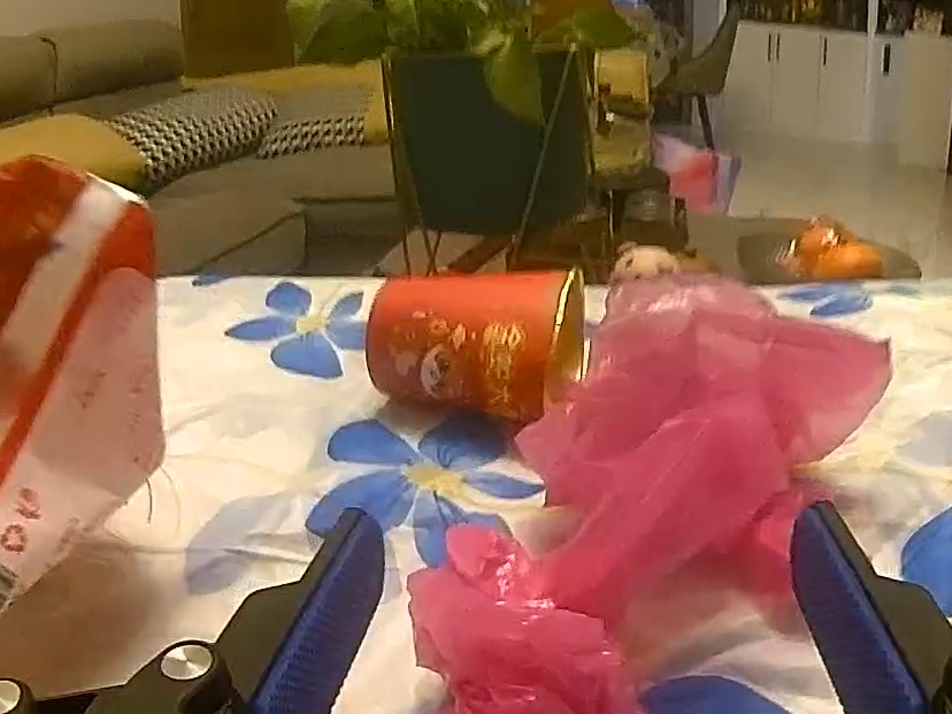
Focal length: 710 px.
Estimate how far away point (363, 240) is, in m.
1.502
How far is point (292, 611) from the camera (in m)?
0.081
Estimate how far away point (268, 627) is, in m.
0.078
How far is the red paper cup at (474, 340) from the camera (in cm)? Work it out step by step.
Actual size: about 5.5 cm
Opposite edges: (473, 275), (476, 409)
Size in the image = sqrt((476 - 473)^2 + (409 - 275)^2) = 134 px
Distance = focal length * actual size / size in the image = 710 * 5.5 / 134 = 29.1 cm
